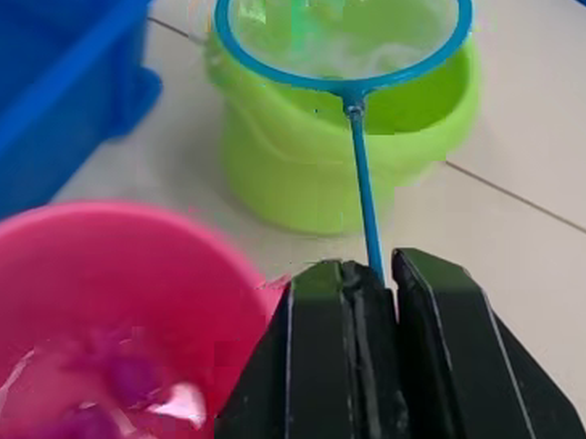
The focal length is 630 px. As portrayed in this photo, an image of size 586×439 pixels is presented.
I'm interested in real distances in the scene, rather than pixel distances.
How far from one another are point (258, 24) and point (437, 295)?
14.8 centimetres

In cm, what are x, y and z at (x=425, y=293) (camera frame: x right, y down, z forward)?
(1.5, 0.9, 7.2)

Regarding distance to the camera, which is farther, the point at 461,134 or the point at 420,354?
the point at 461,134

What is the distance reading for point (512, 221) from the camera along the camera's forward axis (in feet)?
1.187

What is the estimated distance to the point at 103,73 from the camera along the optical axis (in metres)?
0.267

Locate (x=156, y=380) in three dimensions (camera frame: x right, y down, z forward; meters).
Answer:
(-0.054, 0.064, 0.251)

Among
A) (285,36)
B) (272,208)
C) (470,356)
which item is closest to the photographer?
(470,356)

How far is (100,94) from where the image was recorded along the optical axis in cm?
27.8

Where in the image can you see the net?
(345, 7)

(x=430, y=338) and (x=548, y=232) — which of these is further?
(x=548, y=232)

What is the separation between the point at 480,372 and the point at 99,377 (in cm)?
21.3

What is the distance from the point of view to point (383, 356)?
0.224ft

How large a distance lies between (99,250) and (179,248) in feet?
0.088

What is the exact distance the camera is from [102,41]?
24.7cm

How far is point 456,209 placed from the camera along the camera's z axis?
0.353 metres

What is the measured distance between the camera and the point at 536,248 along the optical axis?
35.6 centimetres

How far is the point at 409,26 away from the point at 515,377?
0.159 meters

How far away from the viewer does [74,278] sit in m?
0.223
